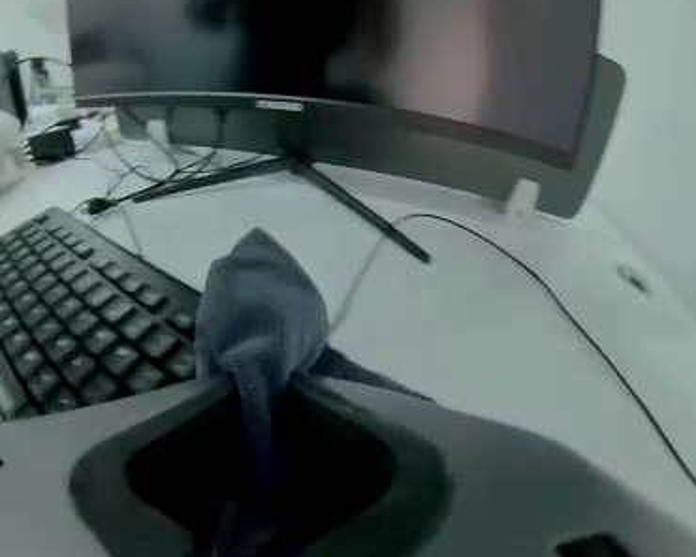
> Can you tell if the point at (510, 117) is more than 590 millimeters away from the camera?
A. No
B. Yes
A. No
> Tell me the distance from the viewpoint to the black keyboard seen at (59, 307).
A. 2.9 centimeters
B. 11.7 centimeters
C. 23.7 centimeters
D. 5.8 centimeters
B. 11.7 centimeters
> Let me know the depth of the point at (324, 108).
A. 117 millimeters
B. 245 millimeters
B. 245 millimeters
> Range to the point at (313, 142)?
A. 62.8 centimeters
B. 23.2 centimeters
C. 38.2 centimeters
C. 38.2 centimeters
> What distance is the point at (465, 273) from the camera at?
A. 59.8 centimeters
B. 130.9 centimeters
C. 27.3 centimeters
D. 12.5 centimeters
C. 27.3 centimeters
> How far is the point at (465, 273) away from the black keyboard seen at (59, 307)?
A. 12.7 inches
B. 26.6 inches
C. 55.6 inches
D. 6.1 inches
A. 12.7 inches
